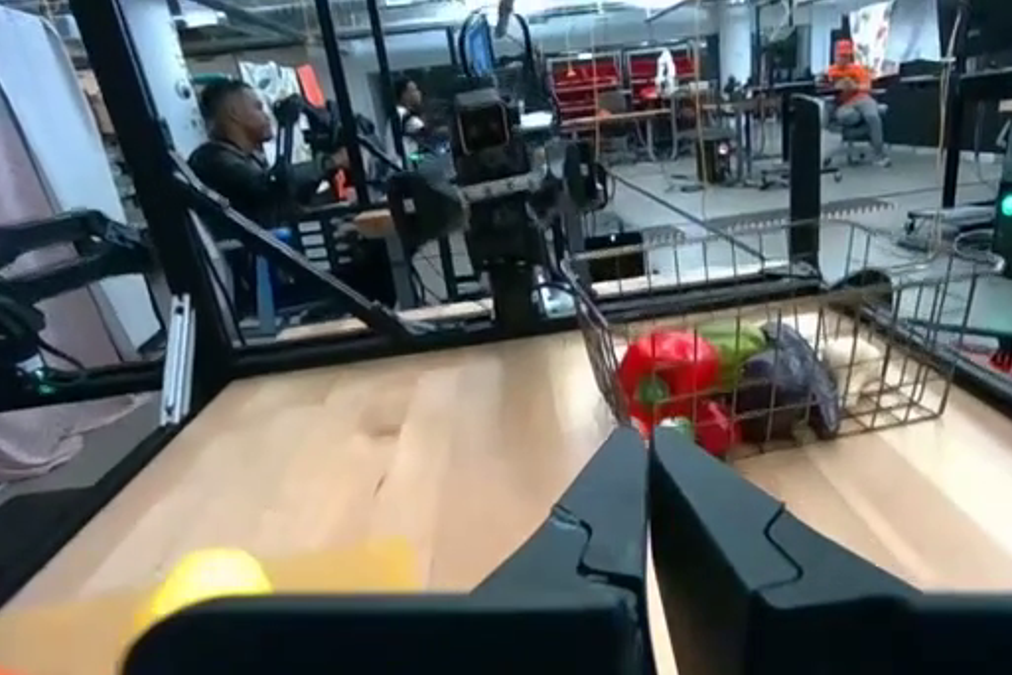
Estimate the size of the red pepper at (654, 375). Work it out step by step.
True size ≈ 7.8 cm
Edge pixels: (618, 375), (719, 375)
Apparent size = 719 - 618 = 101 px
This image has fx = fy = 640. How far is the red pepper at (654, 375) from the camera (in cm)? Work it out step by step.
Distance = focal length × true size / apparent size = 640 × 7.8 / 101 = 49.4 cm
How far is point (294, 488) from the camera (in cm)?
50.2
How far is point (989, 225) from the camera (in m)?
3.885
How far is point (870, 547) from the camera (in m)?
0.370
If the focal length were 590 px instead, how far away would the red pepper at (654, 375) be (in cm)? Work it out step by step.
Distance = focal length × true size / apparent size = 590 × 7.8 / 101 = 45.6 cm
